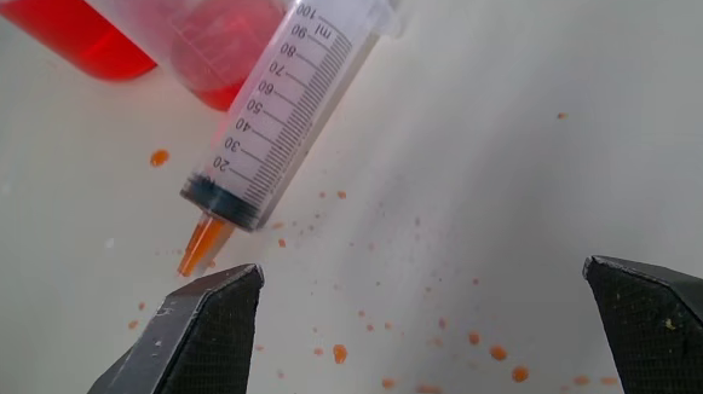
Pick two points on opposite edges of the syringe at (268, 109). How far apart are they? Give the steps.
Actual size ≈ 3.5 cm
Opposite edges: (240, 93), (307, 133)
Apparent size = √((307 - 240)² + (133 - 93)²) = 78 px
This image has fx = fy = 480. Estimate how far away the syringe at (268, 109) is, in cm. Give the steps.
Distance from the camera = focal length · actual size / apparent size = 480 · 3.5 / 78 = 21.5 cm
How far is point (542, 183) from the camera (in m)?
0.189
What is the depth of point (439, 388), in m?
0.183
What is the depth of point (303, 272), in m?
0.208
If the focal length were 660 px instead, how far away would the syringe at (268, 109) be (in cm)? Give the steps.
Distance from the camera = focal length · actual size / apparent size = 660 · 3.5 / 78 = 29.6 cm
